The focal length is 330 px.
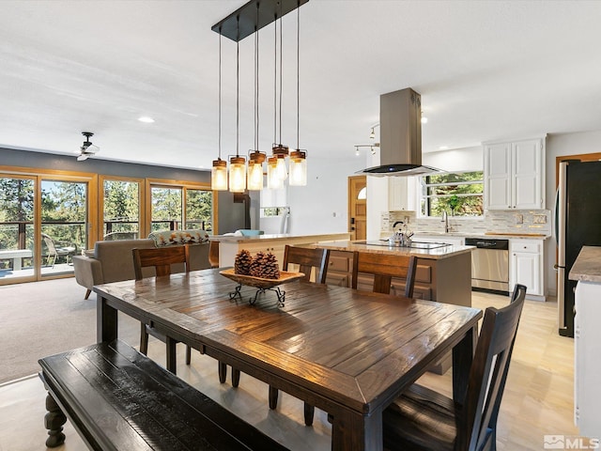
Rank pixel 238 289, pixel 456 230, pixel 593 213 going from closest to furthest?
pixel 238 289 < pixel 593 213 < pixel 456 230

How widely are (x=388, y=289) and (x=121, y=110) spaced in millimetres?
3696

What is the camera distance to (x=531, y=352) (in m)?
2.91

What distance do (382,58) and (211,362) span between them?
110 inches

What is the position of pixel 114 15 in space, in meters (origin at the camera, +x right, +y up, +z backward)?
(-1.16, 1.30, -2.06)

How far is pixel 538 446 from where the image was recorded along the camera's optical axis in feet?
5.67

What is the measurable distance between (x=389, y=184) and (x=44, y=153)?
6646mm

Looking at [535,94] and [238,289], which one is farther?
[535,94]

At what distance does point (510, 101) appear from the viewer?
11.7 ft

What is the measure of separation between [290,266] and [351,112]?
2.20 meters

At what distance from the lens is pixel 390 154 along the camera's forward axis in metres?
3.37

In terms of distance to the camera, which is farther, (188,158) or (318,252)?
(188,158)

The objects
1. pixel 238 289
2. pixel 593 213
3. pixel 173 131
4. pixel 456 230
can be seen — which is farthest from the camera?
pixel 456 230

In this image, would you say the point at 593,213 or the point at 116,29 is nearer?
the point at 116,29

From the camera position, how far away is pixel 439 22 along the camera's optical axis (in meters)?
2.12

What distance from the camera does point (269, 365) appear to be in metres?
0.99

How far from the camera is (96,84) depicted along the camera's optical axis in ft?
10.3

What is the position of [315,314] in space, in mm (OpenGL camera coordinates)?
(70, -403, -1506)

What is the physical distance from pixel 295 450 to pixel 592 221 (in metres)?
3.33

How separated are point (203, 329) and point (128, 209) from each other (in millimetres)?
7419

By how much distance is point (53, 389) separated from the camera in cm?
159

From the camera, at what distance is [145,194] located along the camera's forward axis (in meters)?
7.96

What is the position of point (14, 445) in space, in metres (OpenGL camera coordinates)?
(-1.51, -1.16, -1.75)
